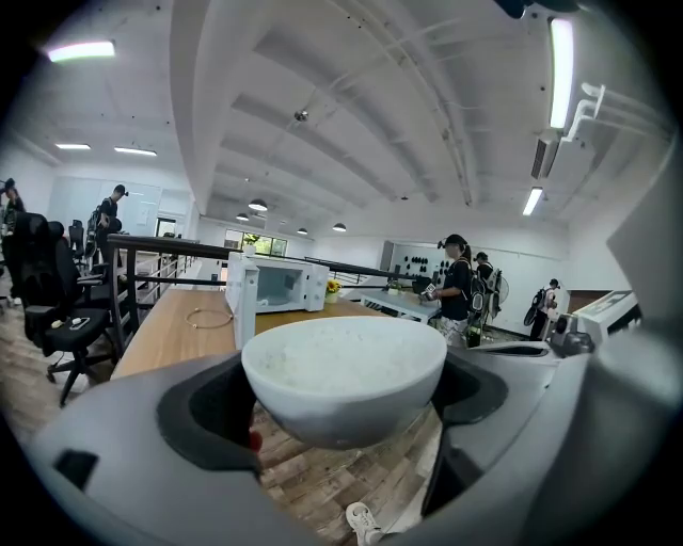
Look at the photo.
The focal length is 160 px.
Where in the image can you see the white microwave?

(281, 285)

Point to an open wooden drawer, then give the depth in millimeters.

Not in the image

